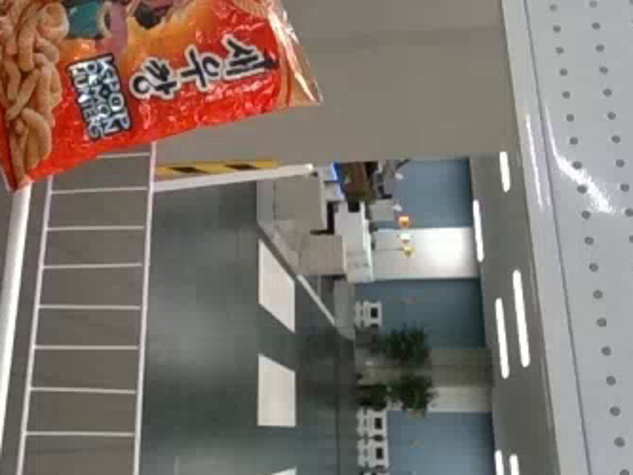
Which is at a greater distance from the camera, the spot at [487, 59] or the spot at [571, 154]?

The spot at [487, 59] is the farther one.

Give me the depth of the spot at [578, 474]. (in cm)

The camera is 43.7 centimetres from the spot at [578, 474].

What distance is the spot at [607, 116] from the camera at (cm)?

The spot at [607, 116] sits about 48.9 centimetres away.

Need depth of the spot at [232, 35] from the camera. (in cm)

I'd estimate 48.9 centimetres.

